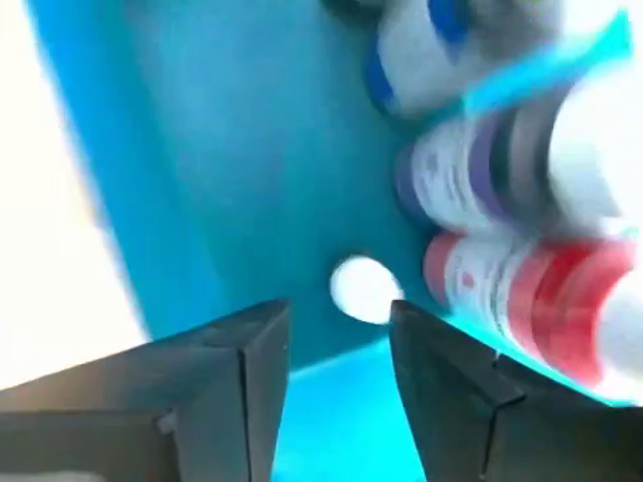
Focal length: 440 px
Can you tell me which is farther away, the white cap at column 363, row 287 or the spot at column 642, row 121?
In terms of distance to the camera, between the white cap at column 363, row 287 and the spot at column 642, row 121 the larger belongs to the white cap at column 363, row 287.
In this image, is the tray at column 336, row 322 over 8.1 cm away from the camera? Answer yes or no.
Yes.
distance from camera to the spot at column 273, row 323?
The camera is separated from the spot at column 273, row 323 by 9.0 cm.
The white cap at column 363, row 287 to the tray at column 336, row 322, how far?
The direct distance between the white cap at column 363, row 287 and the tray at column 336, row 322 works out to 2.3 cm.
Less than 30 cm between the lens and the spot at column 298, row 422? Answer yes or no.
Yes.
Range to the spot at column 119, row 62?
The spot at column 119, row 62 is at a depth of 13.7 cm.
